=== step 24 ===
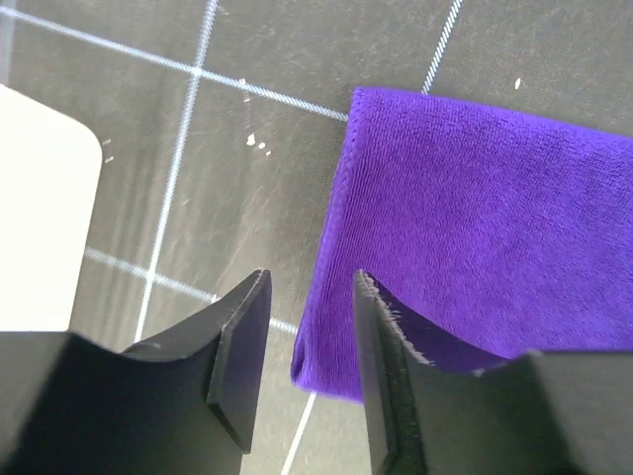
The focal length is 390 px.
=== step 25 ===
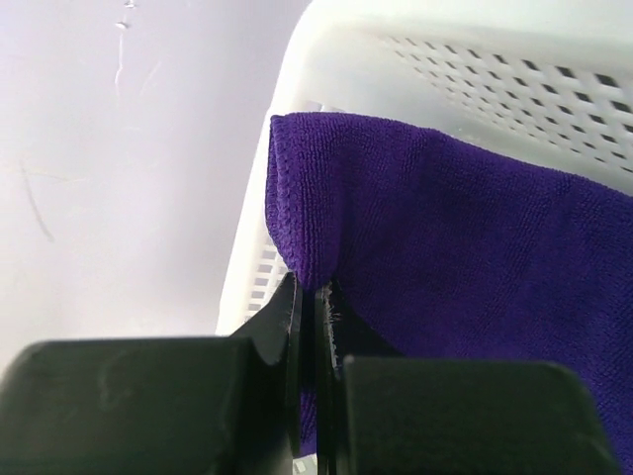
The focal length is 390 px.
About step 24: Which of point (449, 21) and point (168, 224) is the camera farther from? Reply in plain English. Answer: point (168, 224)
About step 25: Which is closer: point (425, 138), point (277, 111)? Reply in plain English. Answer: Point (425, 138) is closer to the camera.
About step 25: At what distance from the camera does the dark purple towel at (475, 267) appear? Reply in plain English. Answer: Somewhere near 0.139 meters.
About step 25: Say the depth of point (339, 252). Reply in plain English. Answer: The depth is 0.128 meters.
